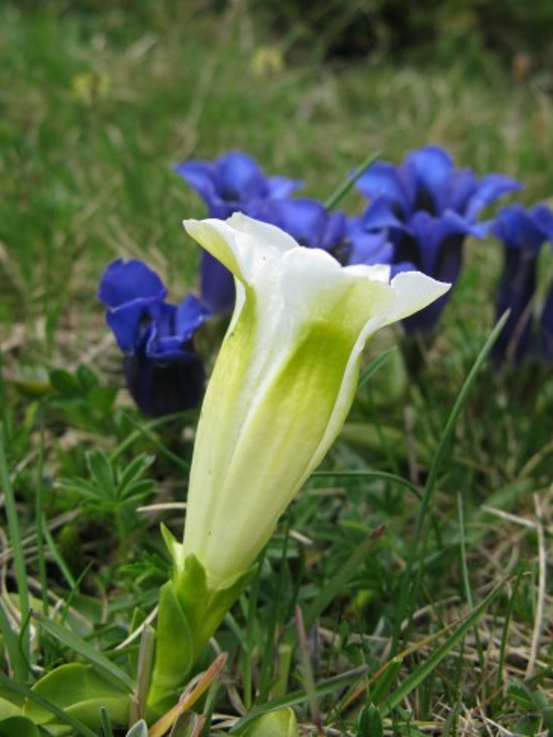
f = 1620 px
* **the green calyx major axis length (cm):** 2.2
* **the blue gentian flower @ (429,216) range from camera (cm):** 32.5
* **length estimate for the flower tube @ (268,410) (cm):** 6.4
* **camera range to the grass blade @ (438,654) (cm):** 22.7
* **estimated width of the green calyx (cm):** 0.8
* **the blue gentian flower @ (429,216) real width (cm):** 3.7
